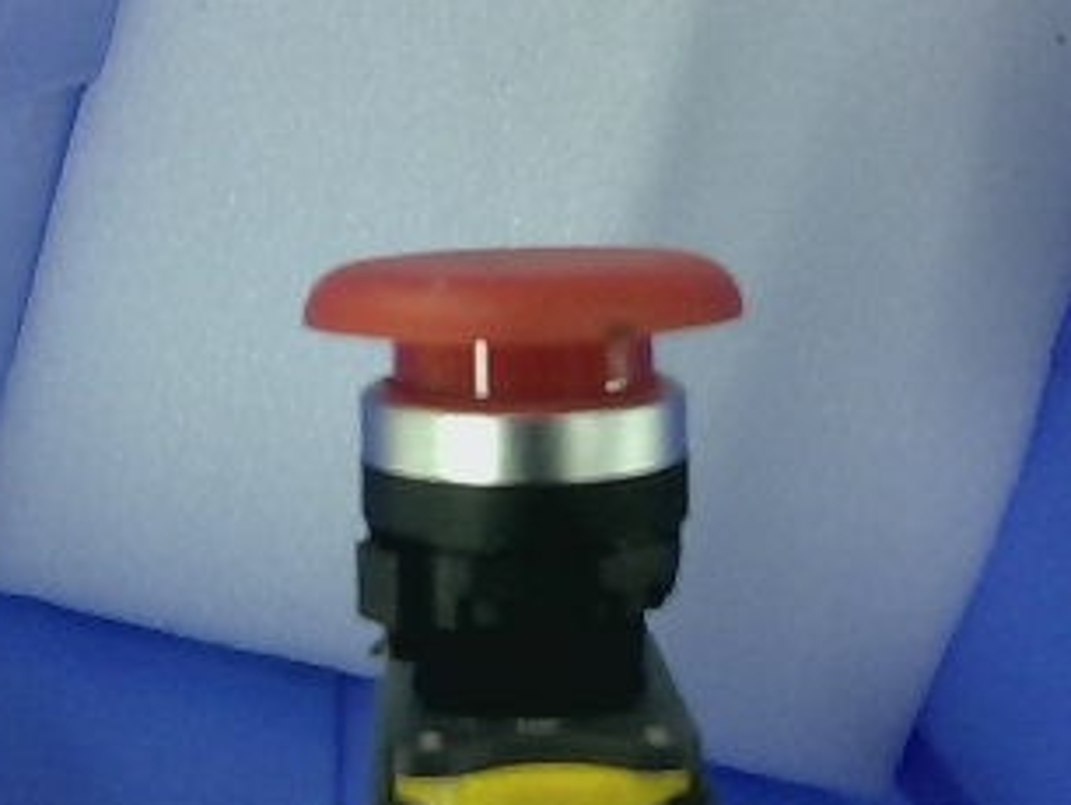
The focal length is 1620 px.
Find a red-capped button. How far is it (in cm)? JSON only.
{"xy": [491, 327], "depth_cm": 14.2}
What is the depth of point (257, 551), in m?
0.299
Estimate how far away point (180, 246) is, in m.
0.286
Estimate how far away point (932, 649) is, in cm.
30.8
